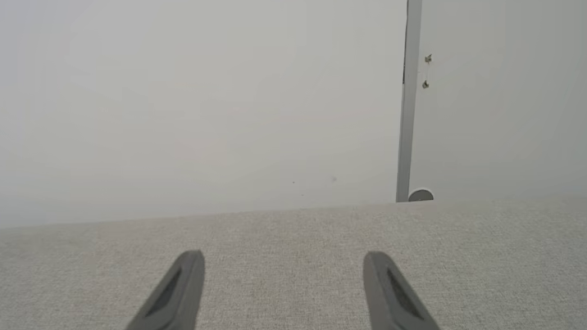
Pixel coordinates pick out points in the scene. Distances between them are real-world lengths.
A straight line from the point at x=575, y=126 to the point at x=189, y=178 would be 64.1 cm long.
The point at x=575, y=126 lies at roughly 68.7 cm from the camera.
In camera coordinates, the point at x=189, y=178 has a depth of 65.2 cm.
